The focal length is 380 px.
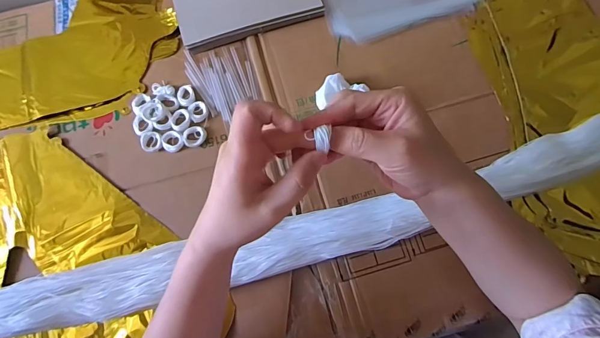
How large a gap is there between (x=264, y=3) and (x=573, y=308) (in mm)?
494

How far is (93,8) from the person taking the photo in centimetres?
55.6

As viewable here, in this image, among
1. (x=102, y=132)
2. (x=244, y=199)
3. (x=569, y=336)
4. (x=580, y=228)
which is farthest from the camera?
(x=102, y=132)

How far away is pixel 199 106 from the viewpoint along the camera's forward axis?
488 millimetres

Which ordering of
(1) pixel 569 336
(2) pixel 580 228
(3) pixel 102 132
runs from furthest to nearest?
(3) pixel 102 132 → (2) pixel 580 228 → (1) pixel 569 336

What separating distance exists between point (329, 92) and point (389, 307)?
260mm

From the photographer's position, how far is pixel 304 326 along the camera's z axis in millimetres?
420

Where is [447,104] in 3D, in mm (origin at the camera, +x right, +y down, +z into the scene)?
(189, -83, 481)

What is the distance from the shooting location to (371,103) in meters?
0.258

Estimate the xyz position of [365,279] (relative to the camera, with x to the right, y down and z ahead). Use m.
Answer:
(0.075, 0.126, 0.431)

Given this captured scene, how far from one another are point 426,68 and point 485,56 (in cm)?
8.3

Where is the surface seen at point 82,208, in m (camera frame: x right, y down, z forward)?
(-0.262, 0.047, 0.454)

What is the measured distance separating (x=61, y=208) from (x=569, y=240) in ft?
1.961

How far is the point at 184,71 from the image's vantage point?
1.675ft

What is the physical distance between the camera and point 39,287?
413 mm

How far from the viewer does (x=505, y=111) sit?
0.476 meters

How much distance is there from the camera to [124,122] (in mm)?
494

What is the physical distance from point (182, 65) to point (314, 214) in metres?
0.274

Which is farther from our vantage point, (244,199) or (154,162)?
(154,162)

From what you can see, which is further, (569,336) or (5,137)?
(5,137)

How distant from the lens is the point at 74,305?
0.408m

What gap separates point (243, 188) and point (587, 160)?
42.6cm

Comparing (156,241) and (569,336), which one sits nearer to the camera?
(569,336)
